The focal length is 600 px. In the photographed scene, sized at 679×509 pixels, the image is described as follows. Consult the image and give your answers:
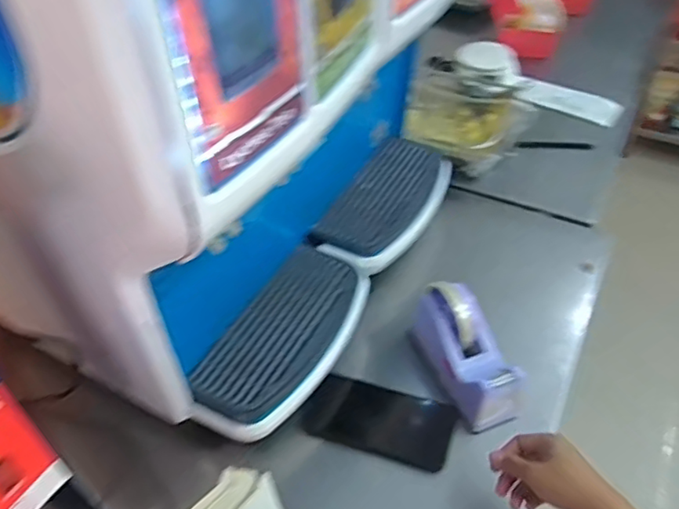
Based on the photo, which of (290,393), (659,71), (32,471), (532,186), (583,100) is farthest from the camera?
(659,71)

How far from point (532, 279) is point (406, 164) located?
0.27 metres

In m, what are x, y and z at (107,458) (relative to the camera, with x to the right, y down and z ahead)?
(-0.325, 0.286, 0.844)

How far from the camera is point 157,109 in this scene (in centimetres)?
32.3

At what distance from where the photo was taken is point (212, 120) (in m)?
0.36

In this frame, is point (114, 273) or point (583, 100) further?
point (583, 100)

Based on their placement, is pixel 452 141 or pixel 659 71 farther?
pixel 659 71

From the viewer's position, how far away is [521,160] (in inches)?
40.89

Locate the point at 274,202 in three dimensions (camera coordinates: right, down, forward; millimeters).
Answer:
(-88, -71, 819)

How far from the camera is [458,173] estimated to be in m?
0.99

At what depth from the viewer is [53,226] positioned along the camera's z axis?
451 mm

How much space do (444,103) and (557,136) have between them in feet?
0.69

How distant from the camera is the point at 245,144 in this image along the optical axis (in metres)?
0.40

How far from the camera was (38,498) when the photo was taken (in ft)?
1.43

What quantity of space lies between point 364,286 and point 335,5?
0.41 metres

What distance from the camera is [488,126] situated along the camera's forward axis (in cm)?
110.5

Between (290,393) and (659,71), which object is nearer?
(290,393)

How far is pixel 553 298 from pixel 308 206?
40.1 centimetres

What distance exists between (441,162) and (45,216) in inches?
24.48

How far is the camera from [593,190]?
1.03m

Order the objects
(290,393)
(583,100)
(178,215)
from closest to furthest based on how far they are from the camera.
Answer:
(178,215) → (290,393) → (583,100)

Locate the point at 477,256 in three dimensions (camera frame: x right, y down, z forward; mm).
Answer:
(223, 3, 979)
